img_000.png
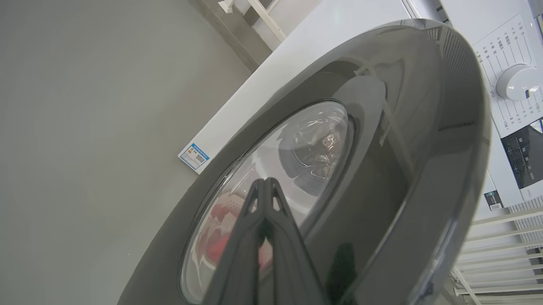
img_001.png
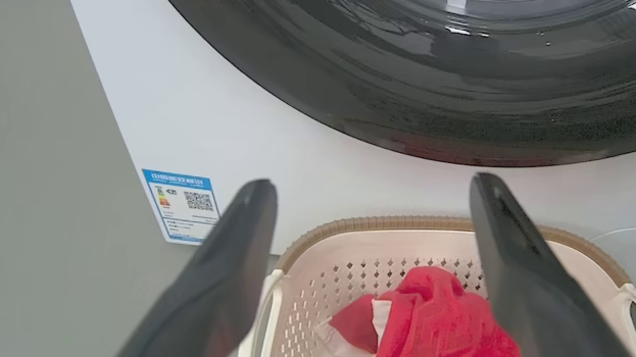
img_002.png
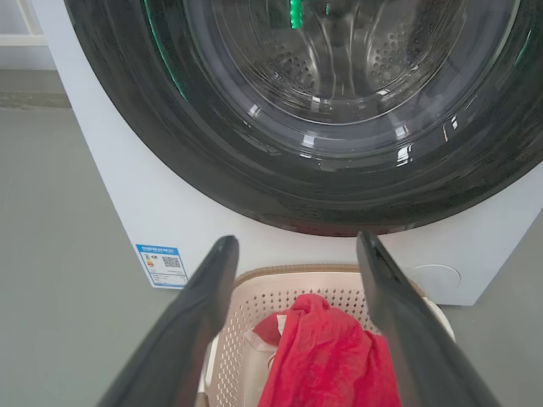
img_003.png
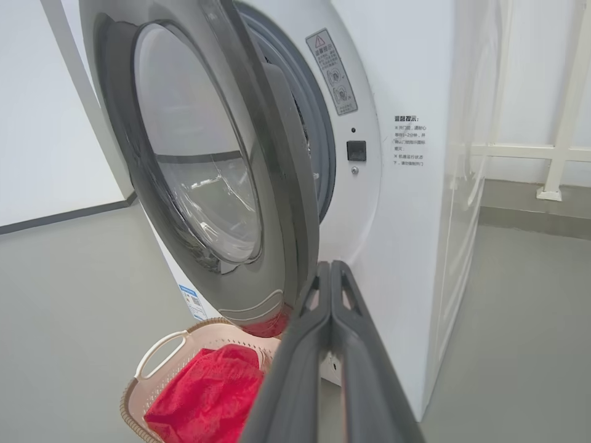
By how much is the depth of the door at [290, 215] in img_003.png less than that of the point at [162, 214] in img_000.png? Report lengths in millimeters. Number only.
339

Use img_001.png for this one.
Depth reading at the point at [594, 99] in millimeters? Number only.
284

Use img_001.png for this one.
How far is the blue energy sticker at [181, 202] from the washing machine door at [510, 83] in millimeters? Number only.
323

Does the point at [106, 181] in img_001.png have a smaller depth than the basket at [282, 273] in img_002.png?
No.

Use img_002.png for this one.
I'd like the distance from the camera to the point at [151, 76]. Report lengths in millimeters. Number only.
281

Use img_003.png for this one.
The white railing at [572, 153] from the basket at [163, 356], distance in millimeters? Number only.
1106

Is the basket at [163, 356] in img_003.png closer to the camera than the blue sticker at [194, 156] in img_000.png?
Yes.

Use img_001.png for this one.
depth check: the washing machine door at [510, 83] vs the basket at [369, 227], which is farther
basket

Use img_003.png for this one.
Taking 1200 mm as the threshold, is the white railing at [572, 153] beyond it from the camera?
No.

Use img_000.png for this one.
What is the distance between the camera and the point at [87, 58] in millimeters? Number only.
567

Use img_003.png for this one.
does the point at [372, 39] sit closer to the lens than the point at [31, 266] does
Yes.

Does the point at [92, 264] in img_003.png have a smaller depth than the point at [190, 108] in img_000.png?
No.

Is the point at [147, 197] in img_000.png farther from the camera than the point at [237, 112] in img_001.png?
Yes.

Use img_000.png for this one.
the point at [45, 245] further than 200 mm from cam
Yes.

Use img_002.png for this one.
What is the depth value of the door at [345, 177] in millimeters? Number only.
325

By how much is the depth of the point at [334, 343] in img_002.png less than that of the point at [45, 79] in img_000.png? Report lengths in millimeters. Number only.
132

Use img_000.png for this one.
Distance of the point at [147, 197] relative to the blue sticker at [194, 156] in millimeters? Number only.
176

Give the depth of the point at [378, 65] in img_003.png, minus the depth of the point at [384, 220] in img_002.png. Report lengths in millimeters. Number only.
-86

